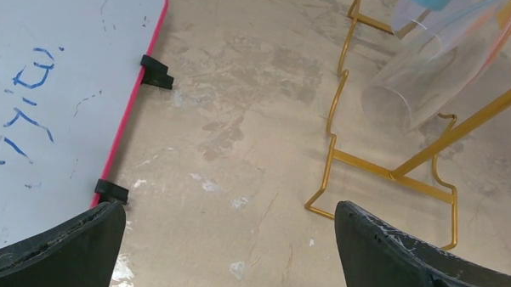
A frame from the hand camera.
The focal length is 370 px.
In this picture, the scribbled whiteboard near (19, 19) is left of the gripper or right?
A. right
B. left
B
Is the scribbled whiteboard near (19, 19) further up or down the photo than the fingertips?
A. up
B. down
A
